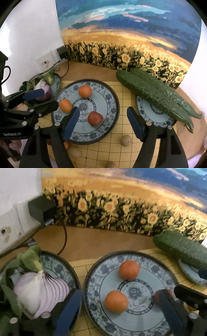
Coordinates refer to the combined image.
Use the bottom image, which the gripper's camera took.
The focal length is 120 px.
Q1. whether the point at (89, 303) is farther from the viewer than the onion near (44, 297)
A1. yes

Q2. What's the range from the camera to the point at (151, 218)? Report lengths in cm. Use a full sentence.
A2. Measured from the camera, the point at (151, 218) is 28.3 centimetres away.

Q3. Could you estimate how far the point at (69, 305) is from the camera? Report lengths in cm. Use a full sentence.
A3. The camera sees the point at (69, 305) at a depth of 8.8 centimetres.

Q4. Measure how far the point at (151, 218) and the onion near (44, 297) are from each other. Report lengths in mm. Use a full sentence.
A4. The straight-line distance between the point at (151, 218) and the onion near (44, 297) is 283 millimetres.

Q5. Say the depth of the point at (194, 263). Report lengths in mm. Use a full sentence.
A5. The point at (194, 263) sits 226 millimetres from the camera.

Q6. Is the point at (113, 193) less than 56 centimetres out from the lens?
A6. yes

